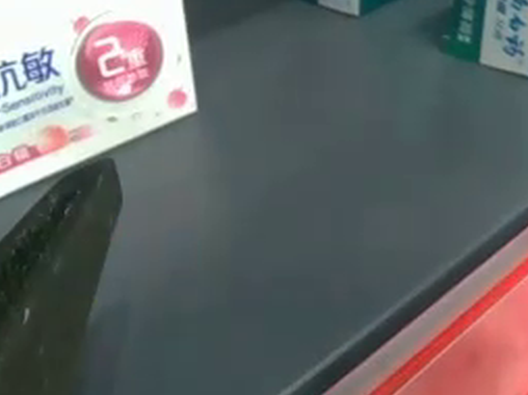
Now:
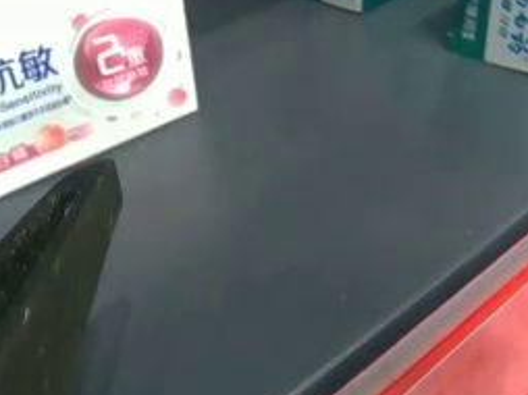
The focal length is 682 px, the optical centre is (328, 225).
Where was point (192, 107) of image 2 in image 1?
[191, 108]
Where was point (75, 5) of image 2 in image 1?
[77, 7]
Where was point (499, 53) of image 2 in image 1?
[495, 55]
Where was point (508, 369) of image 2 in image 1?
[502, 365]
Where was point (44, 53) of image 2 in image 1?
[46, 54]
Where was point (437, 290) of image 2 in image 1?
[432, 287]
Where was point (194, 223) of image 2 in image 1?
[193, 222]
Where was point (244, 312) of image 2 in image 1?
[242, 310]
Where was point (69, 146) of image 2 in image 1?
[70, 147]
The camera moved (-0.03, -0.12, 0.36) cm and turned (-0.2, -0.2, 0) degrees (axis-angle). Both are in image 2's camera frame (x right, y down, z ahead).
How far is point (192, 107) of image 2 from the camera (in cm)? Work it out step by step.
Same point in image 1: (191, 108)
Lens distortion: small
With the camera's turn undone = (191, 108) rotated by (0.2, 0.2, 0) degrees = (193, 106)
Parallax in x = 193 - 192 = 1 px, too small to triangulate
Estimated depth ≈ 25.9 cm
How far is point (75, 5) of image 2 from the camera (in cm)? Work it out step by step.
Same point in image 1: (77, 7)
Lens distortion: small
With the camera's turn undone = (77, 7) rotated by (0.2, 0.2, 0) degrees = (79, 5)
Parallax in x = 79 - 75 = 4 px, too small to triangulate
Estimated depth ≈ 21.4 cm
